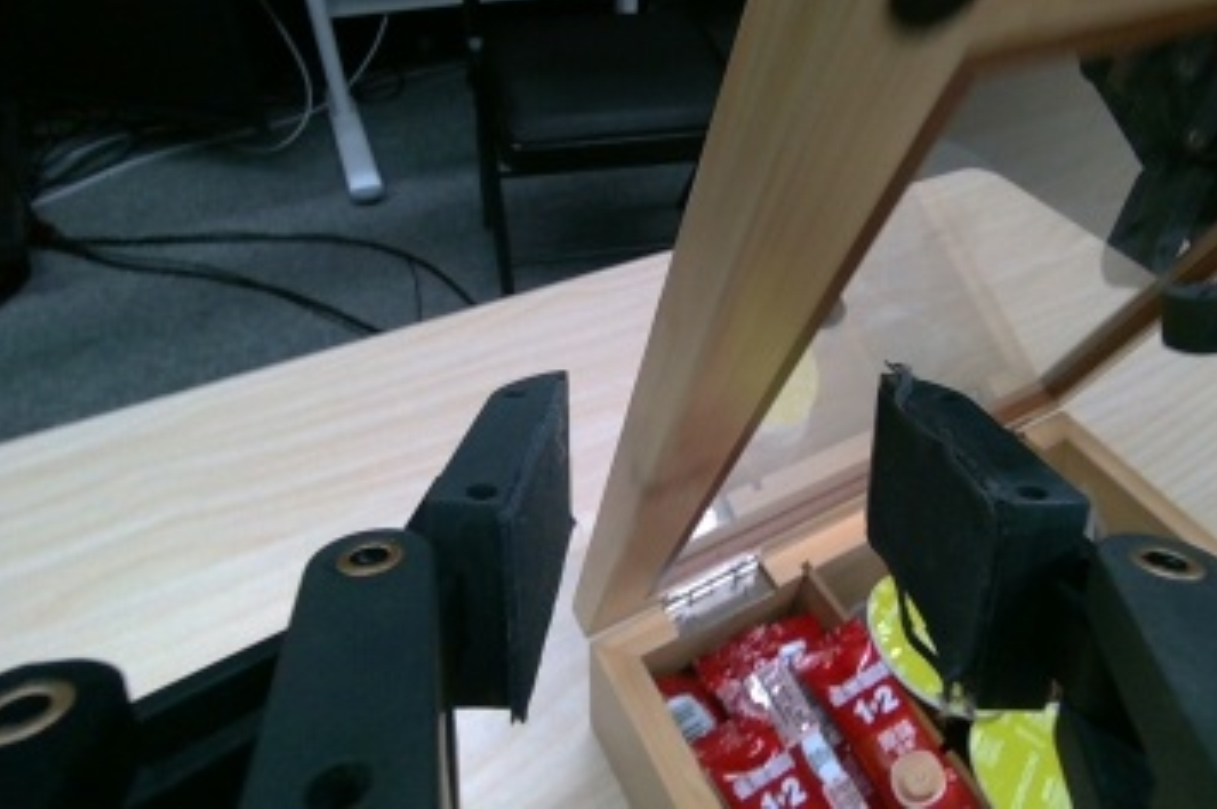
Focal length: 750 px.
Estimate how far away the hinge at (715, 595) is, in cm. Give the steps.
Actual size ≈ 3.5 cm
Opposite edges: (673, 617), (762, 572)
Apparent size = √((762 - 673)² + (617 - 572)²) = 100 px
Depth = focal length · actual size / apparent size = 750 · 3.5 / 100 = 26.2 cm
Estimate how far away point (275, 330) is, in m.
1.340
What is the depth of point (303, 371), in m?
0.414
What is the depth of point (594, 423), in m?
0.400
